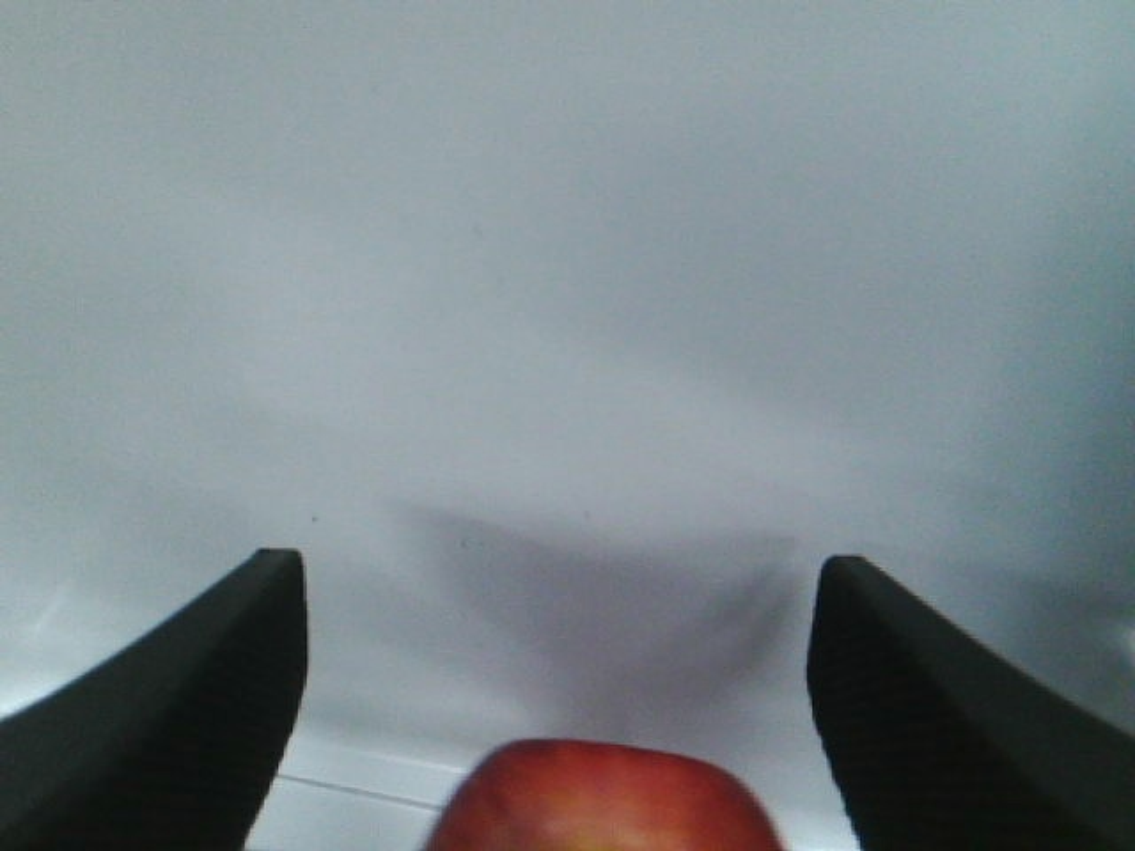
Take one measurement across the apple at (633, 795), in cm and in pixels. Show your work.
True size ≈ 5.2 cm
Opposite edges: (454, 795), (754, 795)
Size in pixels = 754 − 454 = 300 px
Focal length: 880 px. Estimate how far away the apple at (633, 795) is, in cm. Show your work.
Distance = focal length × true size / size in pixels = 880 × 5.2 / 300 = 15.3 cm
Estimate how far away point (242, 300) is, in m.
0.155
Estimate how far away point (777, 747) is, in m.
0.176
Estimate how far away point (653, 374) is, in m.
0.151
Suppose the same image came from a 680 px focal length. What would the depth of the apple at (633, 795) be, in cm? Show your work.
Distance = focal length × true size / size in pixels = 680 × 5.2 / 300 = 11.8 cm
